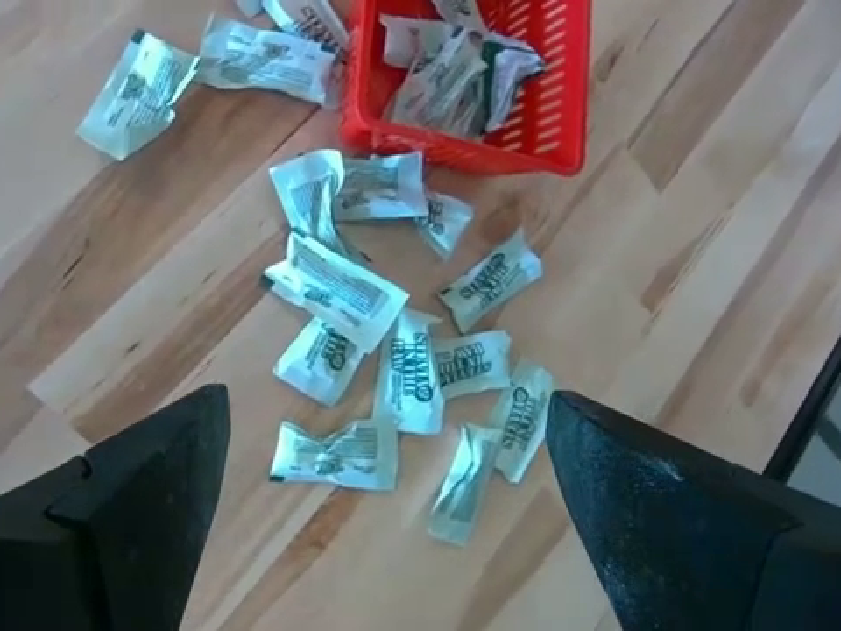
The packet at pixel (128,116) left of the gripper? Answer yes or no.

Yes

The red perforated plastic basket at pixel (538,141) sits on which side of the fingers, left or right?

right

Project the fingertip-to-packet at pixel (128,116) vector onto the approach axis: how long is it, in centimetres? Digits only.

16.1

Along the approach vector, what's the offset from the TCP to the red perforated plastic basket at pixel (538,141), in centimetres? Digits only.

19.9

